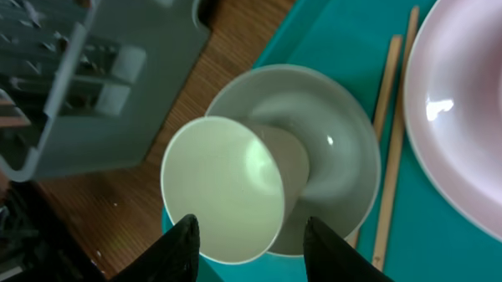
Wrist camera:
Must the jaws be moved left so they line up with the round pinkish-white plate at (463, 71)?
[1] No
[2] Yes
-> 1
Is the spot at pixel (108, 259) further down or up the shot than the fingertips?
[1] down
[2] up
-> 1
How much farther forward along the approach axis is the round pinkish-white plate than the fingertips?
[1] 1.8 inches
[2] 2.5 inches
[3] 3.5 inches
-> 3
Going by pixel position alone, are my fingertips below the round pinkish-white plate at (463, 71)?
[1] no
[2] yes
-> 2
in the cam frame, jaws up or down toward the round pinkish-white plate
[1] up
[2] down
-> 1
